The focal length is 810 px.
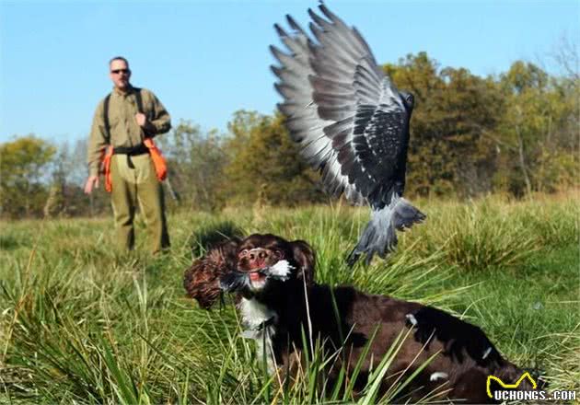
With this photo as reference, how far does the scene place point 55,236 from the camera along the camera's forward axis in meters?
9.94

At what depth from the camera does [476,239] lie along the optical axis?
22.9 ft

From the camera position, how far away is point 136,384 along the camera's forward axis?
11.2ft

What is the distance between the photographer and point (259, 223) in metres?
7.45

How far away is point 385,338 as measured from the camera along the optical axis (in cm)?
347

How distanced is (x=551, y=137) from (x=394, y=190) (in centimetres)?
3248

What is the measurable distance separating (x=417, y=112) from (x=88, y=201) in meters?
17.6

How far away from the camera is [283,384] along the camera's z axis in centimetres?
286

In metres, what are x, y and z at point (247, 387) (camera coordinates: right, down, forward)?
(-0.17, 0.75, 3.31)

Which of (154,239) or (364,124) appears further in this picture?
(154,239)

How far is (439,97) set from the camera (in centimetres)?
3297

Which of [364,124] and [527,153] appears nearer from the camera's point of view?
[364,124]

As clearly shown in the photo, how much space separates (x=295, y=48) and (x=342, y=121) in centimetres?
31

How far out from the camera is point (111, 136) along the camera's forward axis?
8516mm

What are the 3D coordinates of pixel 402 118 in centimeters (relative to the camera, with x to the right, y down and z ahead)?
(39, -29, 277)

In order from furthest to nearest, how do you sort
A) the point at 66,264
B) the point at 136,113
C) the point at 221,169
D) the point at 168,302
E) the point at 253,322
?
the point at 221,169 > the point at 136,113 > the point at 66,264 > the point at 168,302 > the point at 253,322

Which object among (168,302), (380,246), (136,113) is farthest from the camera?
(136,113)

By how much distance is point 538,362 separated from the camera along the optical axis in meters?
3.99

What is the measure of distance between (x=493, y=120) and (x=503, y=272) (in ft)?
97.4

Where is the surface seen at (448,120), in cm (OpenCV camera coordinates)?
(651, -338, 3325)

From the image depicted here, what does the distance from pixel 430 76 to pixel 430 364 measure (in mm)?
32996

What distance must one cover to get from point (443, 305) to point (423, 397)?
1557 millimetres

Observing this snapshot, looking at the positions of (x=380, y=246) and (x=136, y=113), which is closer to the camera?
(x=380, y=246)
